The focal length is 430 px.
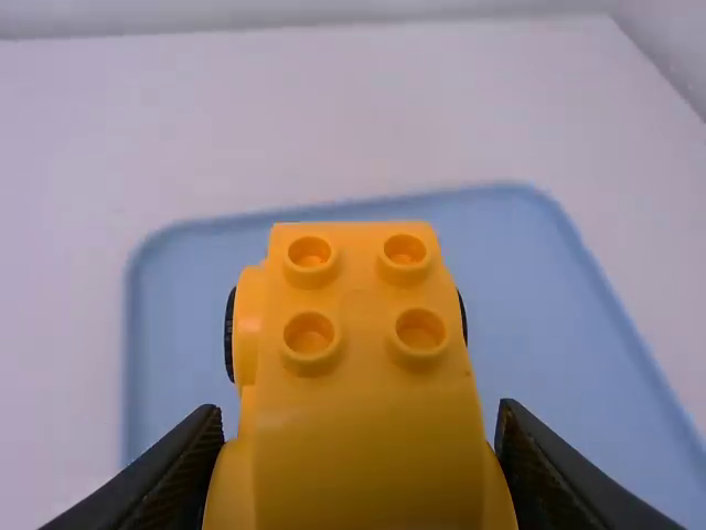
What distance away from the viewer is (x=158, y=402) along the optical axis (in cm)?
20.9

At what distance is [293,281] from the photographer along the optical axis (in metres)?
0.082

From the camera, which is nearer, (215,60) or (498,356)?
(498,356)

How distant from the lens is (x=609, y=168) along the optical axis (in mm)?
330

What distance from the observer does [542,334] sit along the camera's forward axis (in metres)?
0.248

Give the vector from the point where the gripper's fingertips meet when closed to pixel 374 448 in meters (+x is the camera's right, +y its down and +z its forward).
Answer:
(0.002, -0.007, -0.027)

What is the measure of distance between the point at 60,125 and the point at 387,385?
32.9 centimetres

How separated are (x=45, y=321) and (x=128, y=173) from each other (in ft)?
0.349

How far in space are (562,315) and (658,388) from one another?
0.203 ft

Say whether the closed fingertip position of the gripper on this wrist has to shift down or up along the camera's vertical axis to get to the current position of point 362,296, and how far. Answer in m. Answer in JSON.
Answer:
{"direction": "up", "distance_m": 0.030}

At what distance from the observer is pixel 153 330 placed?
0.742ft

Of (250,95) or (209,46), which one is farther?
(209,46)

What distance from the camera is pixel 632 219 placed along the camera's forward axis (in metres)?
0.306

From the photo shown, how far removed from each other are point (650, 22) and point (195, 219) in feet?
1.576

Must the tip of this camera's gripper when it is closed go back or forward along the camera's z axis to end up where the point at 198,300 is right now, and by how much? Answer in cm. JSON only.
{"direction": "forward", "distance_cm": 14.1}

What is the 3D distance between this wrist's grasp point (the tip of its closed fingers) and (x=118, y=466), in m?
0.158

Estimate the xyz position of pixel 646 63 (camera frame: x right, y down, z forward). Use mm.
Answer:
(280, -198, 410)

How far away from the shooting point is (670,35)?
41.8 cm

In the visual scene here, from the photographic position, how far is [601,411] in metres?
0.227

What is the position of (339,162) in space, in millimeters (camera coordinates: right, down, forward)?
(-11, -75, 303)

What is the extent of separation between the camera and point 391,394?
0.071 m

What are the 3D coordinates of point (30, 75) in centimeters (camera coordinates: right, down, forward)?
(-24.0, -14.4, 31.8)

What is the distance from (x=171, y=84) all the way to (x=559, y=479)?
1.180 feet

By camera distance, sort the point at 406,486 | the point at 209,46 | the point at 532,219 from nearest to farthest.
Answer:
the point at 406,486 < the point at 532,219 < the point at 209,46

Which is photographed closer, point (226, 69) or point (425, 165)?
point (425, 165)

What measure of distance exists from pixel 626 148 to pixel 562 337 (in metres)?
0.193

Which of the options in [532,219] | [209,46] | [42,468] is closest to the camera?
[42,468]
